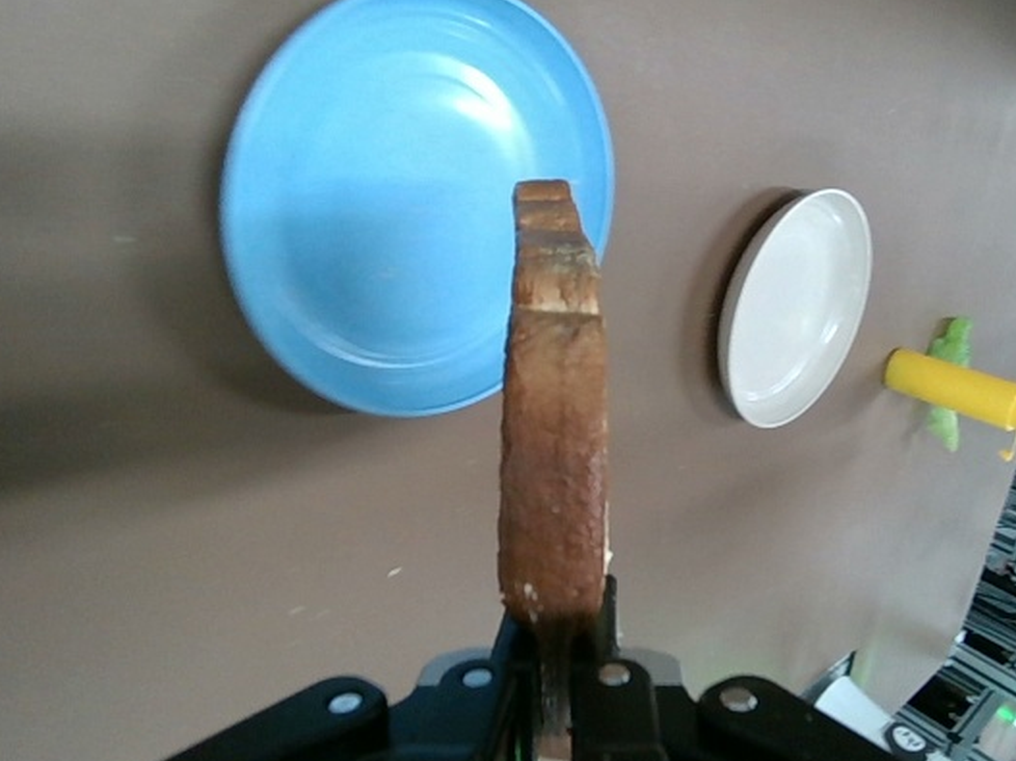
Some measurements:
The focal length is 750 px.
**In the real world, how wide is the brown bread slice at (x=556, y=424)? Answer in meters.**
0.017

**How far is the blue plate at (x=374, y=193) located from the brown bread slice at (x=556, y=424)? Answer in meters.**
0.248

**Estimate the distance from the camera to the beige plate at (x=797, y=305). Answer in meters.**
0.638

